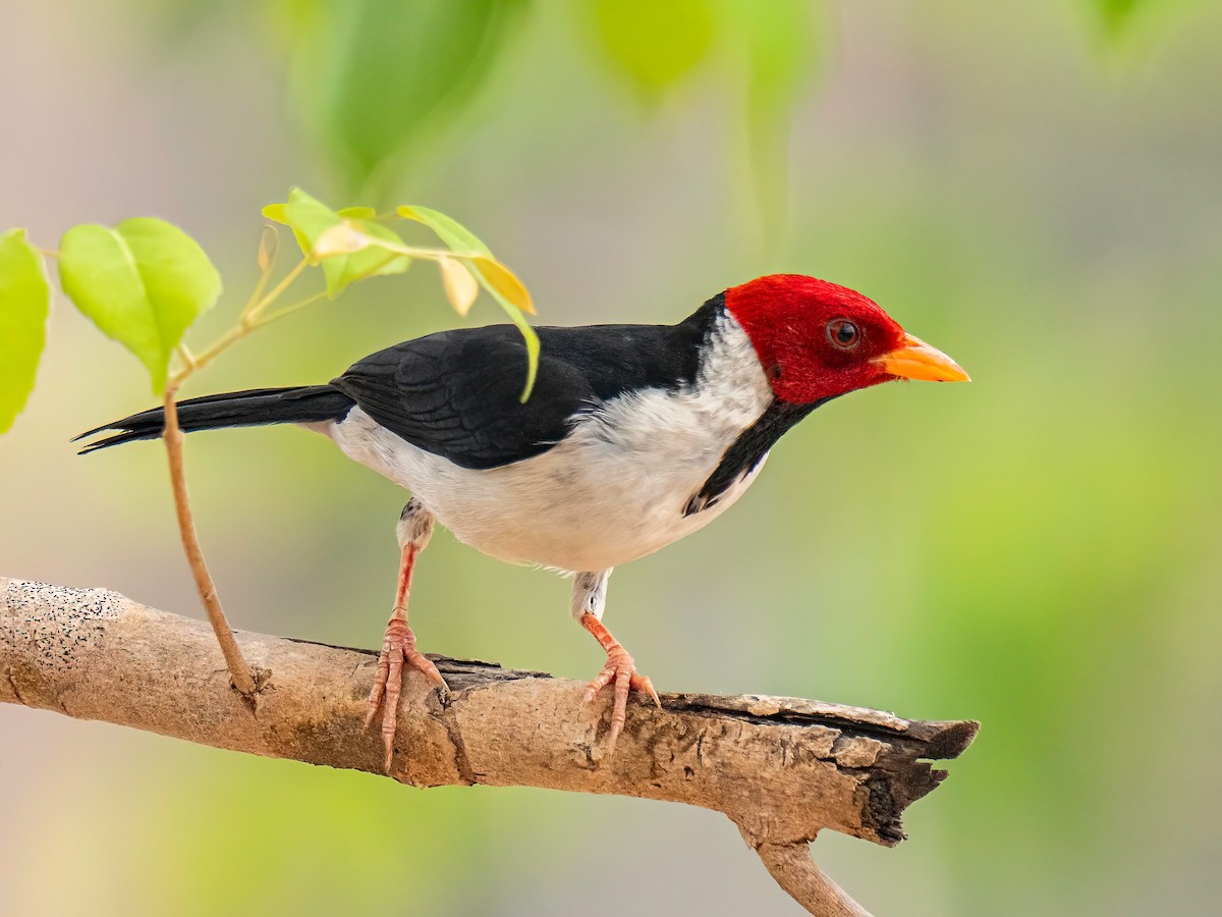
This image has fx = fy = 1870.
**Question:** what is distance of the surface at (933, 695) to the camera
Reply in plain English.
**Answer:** Its depth is about 473 millimetres.

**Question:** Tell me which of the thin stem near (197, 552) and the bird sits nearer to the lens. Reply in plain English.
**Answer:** The thin stem is the nearer one.

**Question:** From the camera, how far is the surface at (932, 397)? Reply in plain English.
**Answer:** The surface at (932, 397) sits about 504 millimetres away.

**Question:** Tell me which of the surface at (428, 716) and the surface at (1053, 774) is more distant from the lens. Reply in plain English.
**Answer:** The surface at (1053, 774) sits farther back.

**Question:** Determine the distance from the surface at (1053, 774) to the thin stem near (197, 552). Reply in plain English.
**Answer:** The distance is about 296 millimetres.

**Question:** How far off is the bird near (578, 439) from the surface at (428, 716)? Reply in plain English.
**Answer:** Around 60 millimetres.

